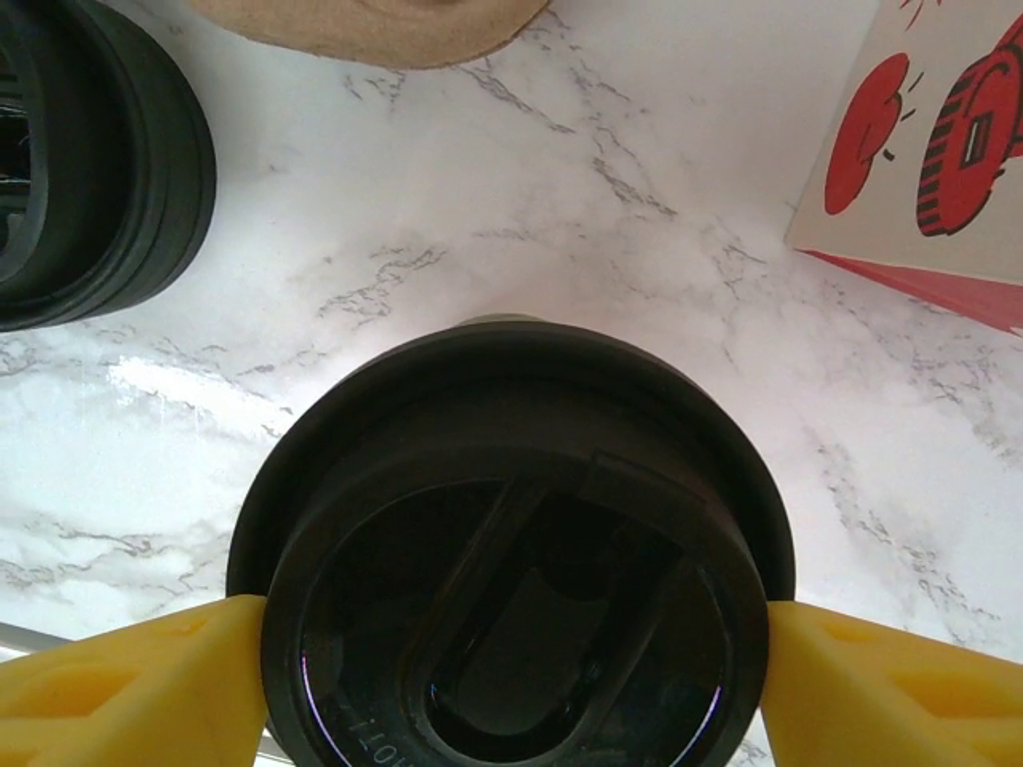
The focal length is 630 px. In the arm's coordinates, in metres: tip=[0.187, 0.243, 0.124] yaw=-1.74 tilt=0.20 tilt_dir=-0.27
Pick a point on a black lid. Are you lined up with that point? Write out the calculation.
Black lid: at (513, 555)
Spot straight below the gripper: (515, 631)
Offset right in the image ≈ 0.000 m
Offset up in the image ≈ 0.017 m
Image right, in the arm's axes = (cos(yaw), sin(yaw)) = (cos(-1.74), sin(-1.74)) = (-0.168, -0.986)
Image up, in the arm's axes = (-sin(yaw), cos(yaw)) = (0.986, -0.168)
Move = offset right × image right + offset up × image up = 0.000 × (-0.168, -0.986) + 0.017 × (0.986, -0.168) = (0.017, -0.003) m
Target = tip + move = (0.187, 0.243) + (0.017, -0.003) = (0.204, 0.240) m
Distance to move = √(0.017² + (-0.003)²) = 0.017 m
Lined up (within 0.02 m)? 0.017 < 0.02, so yes
